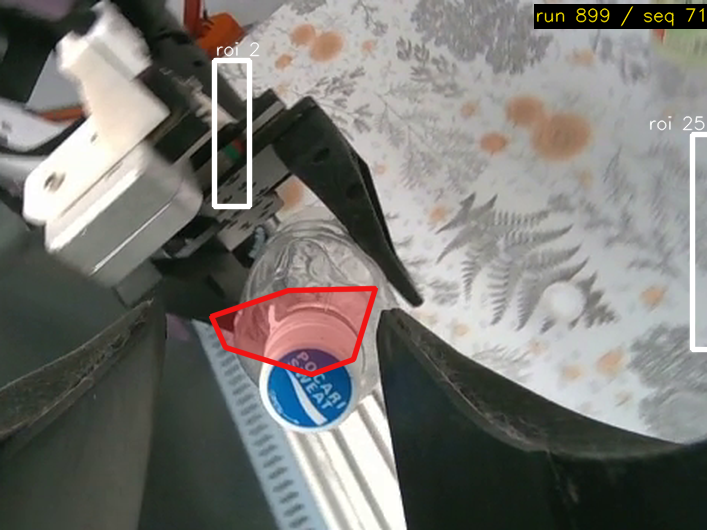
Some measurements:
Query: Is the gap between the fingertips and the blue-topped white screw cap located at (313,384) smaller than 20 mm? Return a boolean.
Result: false
